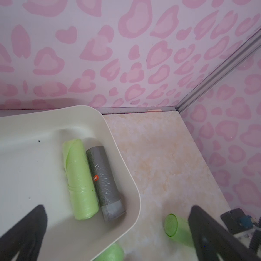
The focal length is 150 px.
Measured left/right from the fingertips, the light green roll located at (81, 180) sits 6.9 cm left.
Straight-line range from the fingertips to the grey roll located at (104, 180): 22.2 cm.
Measured along the approach axis, the fingertips are short of the light green roll located at (81, 180) by 14.9 cm.
